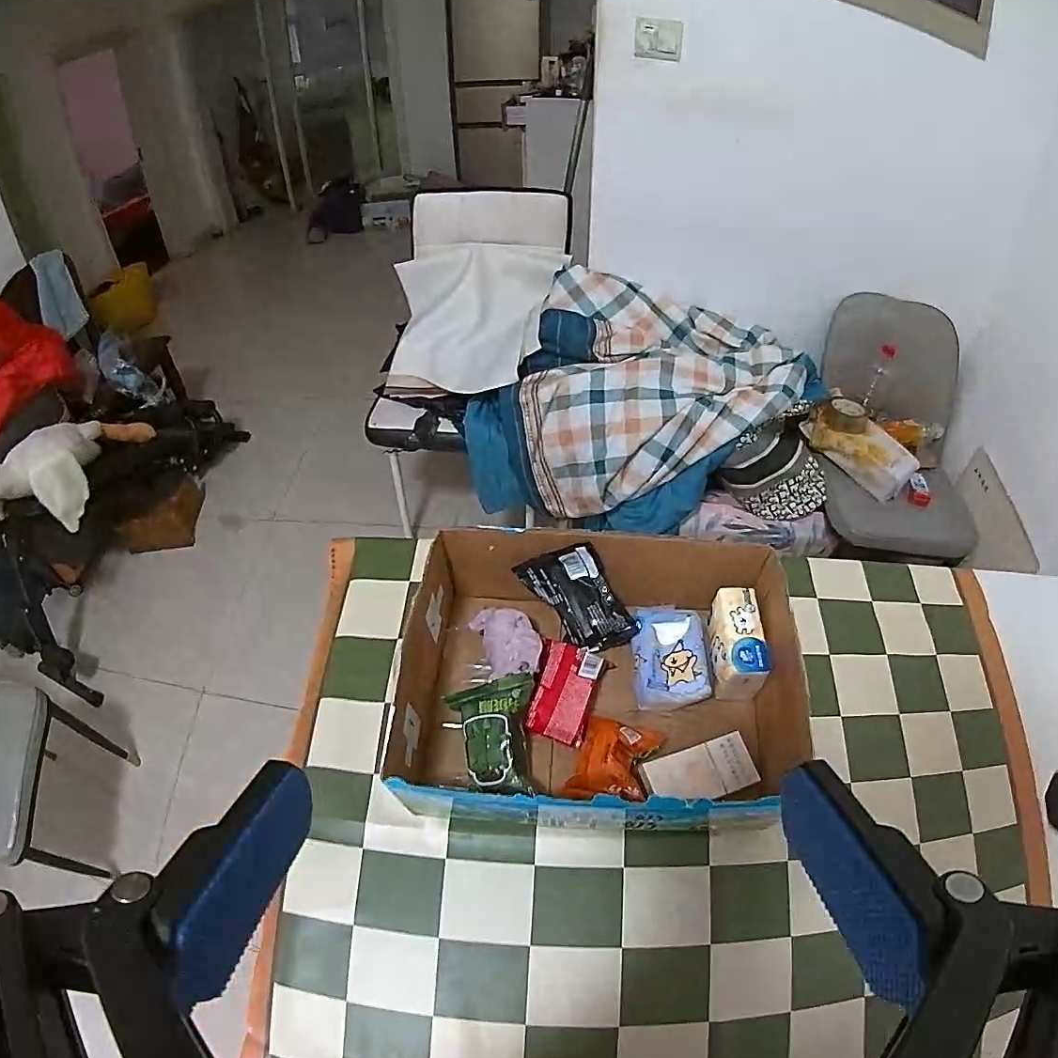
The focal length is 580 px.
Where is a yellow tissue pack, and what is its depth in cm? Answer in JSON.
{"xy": [739, 630], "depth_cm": 50.9}
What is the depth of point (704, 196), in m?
0.918
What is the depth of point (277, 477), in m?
1.713
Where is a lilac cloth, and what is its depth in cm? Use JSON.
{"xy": [505, 638], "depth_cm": 52.9}
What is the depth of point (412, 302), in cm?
126.1
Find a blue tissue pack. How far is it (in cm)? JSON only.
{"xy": [668, 660], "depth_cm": 53.5}
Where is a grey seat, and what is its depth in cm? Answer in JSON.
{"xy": [902, 527], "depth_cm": 105.1}
